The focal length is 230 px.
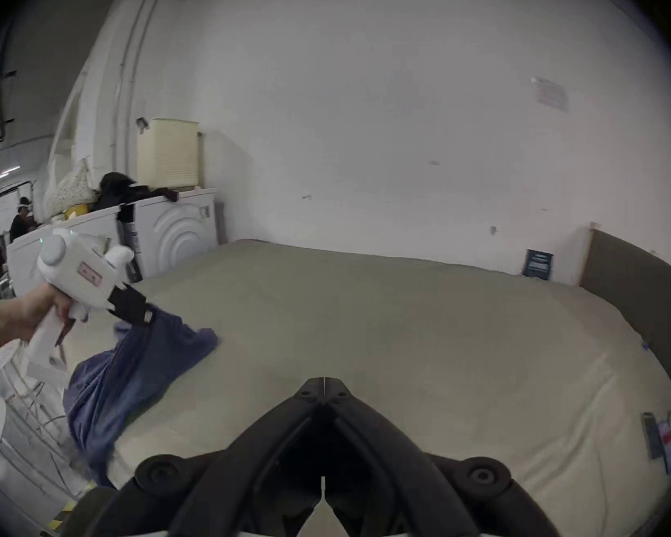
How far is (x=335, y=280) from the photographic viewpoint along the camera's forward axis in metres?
0.79

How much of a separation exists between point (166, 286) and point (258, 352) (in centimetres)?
56.3

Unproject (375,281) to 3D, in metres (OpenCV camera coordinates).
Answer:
(0.139, 0.043, 0.788)

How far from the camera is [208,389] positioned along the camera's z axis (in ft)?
1.07

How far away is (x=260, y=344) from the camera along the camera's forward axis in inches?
17.78

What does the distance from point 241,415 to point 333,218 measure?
1.05 m

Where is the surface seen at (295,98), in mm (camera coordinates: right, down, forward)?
(-212, -937, 1047)

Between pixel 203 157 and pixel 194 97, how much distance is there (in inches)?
20.99

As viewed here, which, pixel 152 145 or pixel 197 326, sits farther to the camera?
pixel 152 145

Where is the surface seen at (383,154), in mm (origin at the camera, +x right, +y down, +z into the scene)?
(231, -548, 1021)

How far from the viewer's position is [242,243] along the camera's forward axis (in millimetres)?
1253

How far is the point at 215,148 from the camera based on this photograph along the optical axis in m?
1.31

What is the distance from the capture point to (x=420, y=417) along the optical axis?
0.952ft

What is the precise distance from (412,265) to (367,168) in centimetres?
51.5

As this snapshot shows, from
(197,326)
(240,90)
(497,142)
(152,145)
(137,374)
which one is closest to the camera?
(137,374)

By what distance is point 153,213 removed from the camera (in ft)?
2.87

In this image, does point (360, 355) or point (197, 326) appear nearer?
point (360, 355)

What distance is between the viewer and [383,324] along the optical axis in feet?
1.76

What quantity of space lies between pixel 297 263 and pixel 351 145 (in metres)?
0.65

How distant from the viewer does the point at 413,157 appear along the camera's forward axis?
0.98 m

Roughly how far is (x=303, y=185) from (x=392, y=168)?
0.48 m

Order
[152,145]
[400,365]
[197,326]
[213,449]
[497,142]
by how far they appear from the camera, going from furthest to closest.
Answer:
[152,145]
[497,142]
[197,326]
[400,365]
[213,449]

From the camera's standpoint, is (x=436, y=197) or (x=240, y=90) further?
(x=240, y=90)
